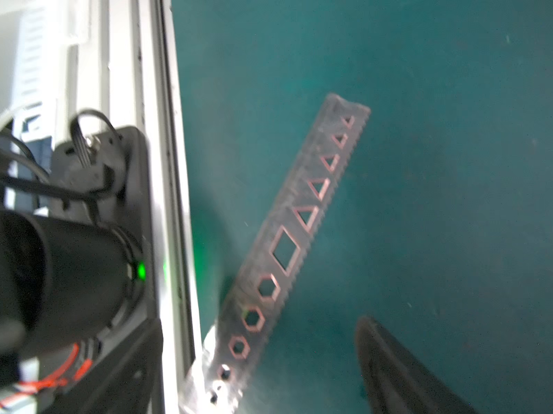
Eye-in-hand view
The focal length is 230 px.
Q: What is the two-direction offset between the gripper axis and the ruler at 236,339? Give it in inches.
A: left by 0.6 inches and down by 1.9 inches
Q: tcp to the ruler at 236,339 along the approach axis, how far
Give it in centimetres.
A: 3.3 centimetres
